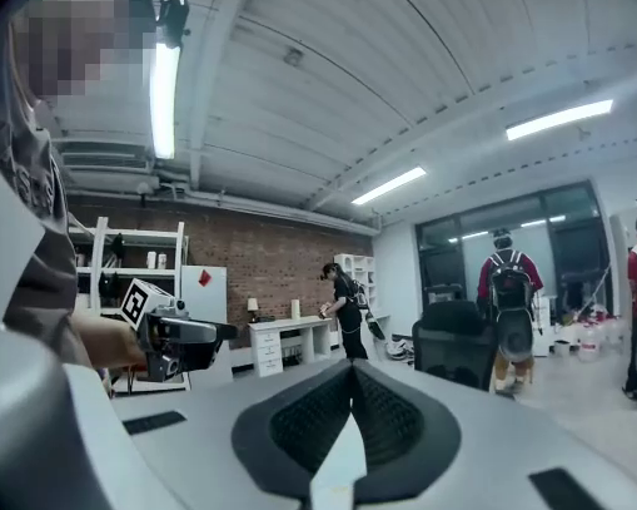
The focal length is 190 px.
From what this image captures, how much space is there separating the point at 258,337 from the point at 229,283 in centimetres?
98.2

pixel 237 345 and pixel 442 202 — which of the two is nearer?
pixel 237 345

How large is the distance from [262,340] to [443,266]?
3640 mm

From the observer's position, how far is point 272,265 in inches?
129.76

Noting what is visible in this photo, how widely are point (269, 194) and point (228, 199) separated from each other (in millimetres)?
876

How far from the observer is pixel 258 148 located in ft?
7.287

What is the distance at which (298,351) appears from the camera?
3.101 metres

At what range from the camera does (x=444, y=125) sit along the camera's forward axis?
1419mm

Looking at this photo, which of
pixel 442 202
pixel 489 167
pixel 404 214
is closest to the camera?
pixel 489 167

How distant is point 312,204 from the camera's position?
138.36 inches

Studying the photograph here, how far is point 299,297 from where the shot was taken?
3448mm

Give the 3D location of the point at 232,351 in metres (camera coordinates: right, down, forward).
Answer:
(-1.378, 1.452, 2.661)

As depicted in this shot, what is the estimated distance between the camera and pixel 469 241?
2.979 meters

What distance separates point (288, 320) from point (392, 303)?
92.05 inches

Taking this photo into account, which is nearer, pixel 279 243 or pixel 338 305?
pixel 338 305

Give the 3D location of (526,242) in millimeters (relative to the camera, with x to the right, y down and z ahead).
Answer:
(3470, -291, 2052)

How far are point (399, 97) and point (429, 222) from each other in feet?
10.058

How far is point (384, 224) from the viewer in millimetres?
4352

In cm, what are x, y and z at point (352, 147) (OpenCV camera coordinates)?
(38.7, -136.4, 219.7)

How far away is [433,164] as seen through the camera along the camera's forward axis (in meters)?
2.332

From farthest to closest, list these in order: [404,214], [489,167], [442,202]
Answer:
[404,214] → [442,202] → [489,167]

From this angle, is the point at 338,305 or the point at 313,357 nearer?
the point at 338,305

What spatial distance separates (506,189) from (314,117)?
10.479 ft
